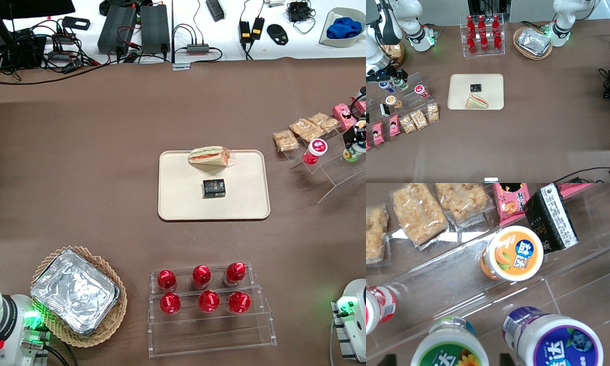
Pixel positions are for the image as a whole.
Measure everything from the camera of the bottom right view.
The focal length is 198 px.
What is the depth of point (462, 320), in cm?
20.1
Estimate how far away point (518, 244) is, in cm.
19.1
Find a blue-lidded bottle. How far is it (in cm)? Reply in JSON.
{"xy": [560, 352], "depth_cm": 13.2}
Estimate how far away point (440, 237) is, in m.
0.35
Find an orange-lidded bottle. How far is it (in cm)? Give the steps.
Pixel: (513, 253)
Opposite edges: (502, 279), (526, 227)
Size in the image = √((526 − 502)² + (279 − 227)²) = 57 px
Actual size ≈ 5.5 cm
Depth = focal length × actual size ÷ size in the image = 198 × 5.5 ÷ 57 = 19.1 cm
